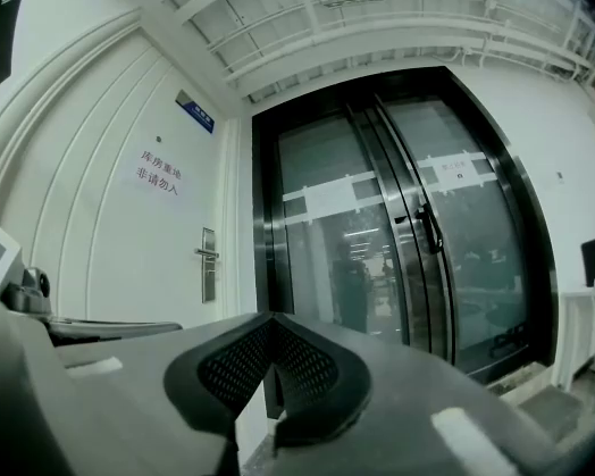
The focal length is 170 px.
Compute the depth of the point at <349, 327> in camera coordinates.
35.8 inches

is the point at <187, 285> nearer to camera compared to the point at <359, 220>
yes

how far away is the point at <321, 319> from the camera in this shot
38.0 inches

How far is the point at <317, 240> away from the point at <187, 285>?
29.8 inches

